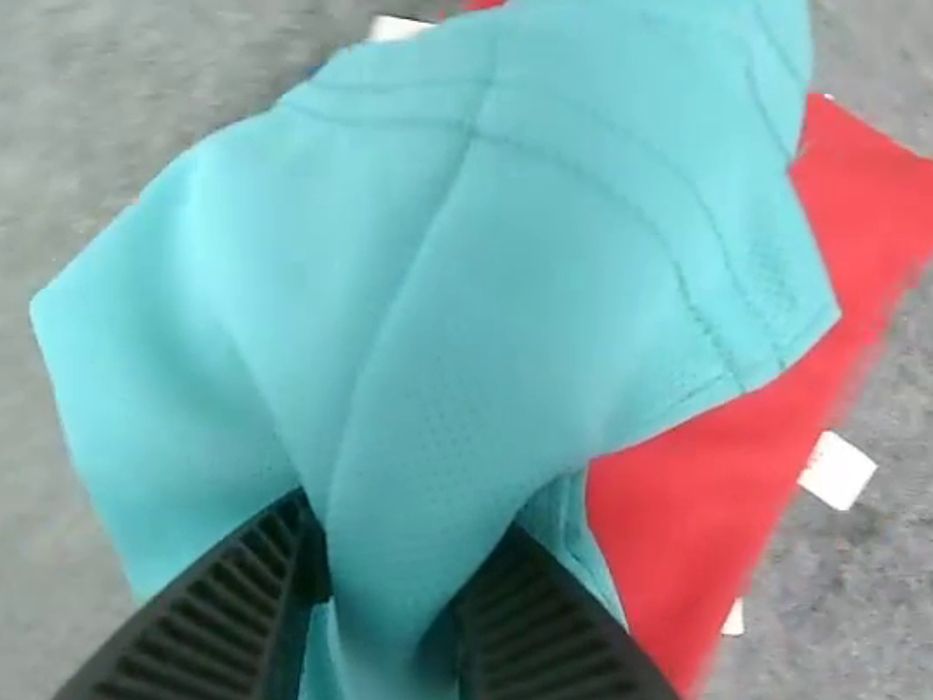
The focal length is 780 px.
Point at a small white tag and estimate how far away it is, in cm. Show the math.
Pixel: (838, 472)
Endpoints: (818, 498), (853, 446)
Size in pixels = √((853 − 818)² + (498 − 446)²) = 63 px
Actual size ≈ 1.5 cm
Depth = focal length × actual size ÷ size in pixels = 780 × 1.5 ÷ 63 = 18.6 cm
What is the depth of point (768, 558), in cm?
24.2
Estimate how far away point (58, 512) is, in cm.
26.5
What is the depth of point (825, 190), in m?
0.191
